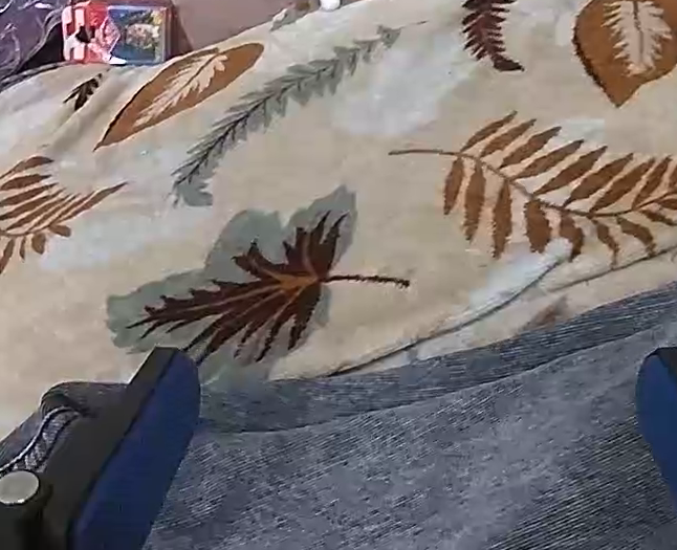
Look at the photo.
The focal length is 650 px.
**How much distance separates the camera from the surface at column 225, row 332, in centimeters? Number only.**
30.7

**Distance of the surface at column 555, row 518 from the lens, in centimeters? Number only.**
17.8

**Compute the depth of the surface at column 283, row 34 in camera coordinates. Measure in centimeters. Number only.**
55.6

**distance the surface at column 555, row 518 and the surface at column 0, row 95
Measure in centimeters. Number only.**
58.0

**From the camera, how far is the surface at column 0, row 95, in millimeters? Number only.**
538

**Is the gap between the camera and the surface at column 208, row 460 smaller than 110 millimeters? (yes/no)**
No.

